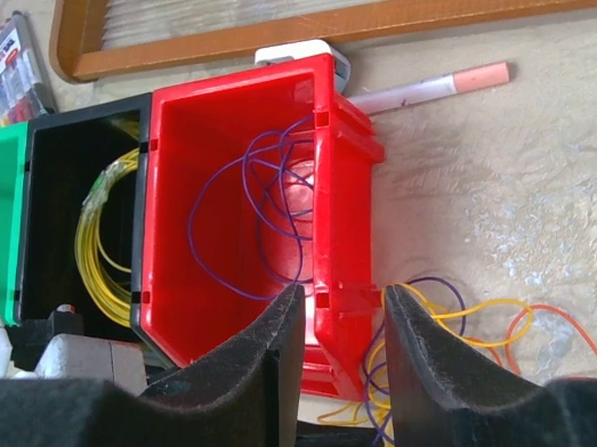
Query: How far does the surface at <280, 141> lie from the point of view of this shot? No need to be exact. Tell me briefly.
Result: About 32 centimeters from the camera.
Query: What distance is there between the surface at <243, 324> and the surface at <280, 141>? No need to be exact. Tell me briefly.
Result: Approximately 13 centimeters.
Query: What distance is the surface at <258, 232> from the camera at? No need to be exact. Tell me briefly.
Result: About 35 centimeters.
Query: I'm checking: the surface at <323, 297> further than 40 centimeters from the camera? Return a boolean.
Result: false
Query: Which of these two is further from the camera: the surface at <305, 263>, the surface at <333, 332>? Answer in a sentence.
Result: The surface at <305, 263> is deeper.
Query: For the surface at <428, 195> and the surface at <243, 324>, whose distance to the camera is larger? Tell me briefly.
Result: The surface at <243, 324>, by depth.
